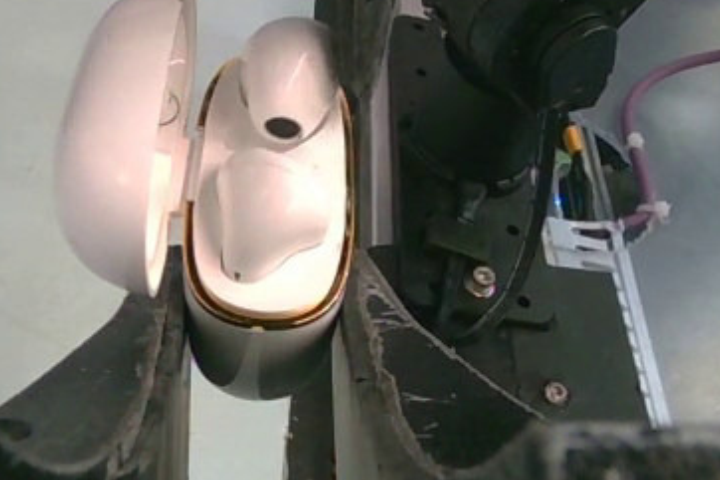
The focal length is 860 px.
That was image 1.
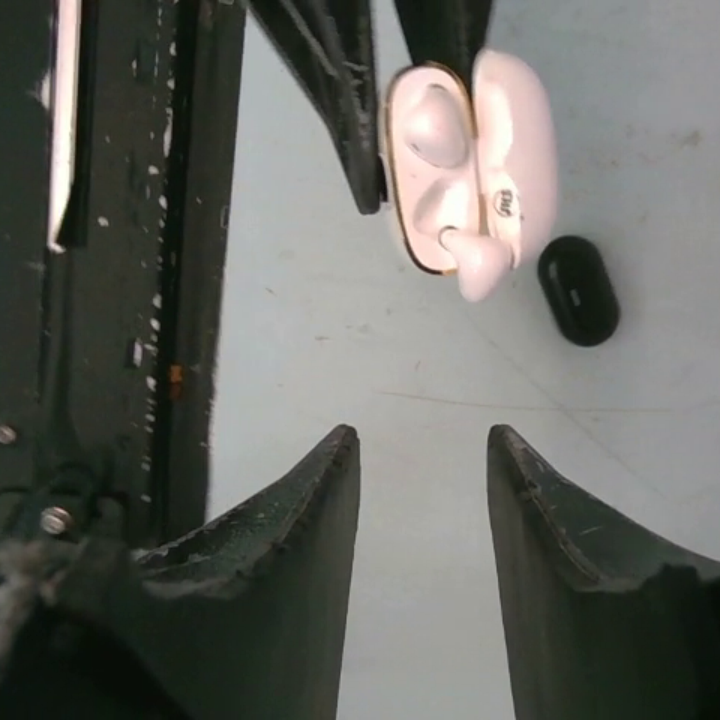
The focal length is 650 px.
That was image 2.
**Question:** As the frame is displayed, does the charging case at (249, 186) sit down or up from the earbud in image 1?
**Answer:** down

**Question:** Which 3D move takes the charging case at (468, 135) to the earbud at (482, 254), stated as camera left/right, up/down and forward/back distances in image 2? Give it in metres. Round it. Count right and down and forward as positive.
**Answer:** [0.00, 0.03, 0.00]

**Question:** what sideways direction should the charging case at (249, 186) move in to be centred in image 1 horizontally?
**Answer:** right

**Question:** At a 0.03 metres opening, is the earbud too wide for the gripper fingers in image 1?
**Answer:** Nope

